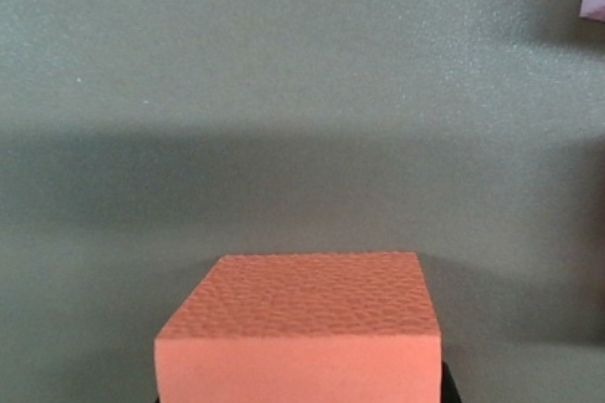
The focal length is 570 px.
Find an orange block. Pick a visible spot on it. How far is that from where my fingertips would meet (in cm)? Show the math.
Where the fingertips would meet: pixel (314, 386), depth ~ 16.4 cm
Orange block: pixel (297, 360), depth ~ 11.5 cm
Ahead = object depth - fingertip depth = 11.5 - 16.4 = -4.9 cm
Right of the fingertips ~ 0.0 cm
Down from the fingertips ~ -2.3 cm
Straight-line distance = sqrt(ahead**2 + right**2 + down**2) = sqrt((-4.9)**2 + 0.0**2 + (-2.3)**2) = 5.4 cm
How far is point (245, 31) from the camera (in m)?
0.165
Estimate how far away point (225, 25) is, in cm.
16.5
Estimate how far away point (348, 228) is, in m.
0.172
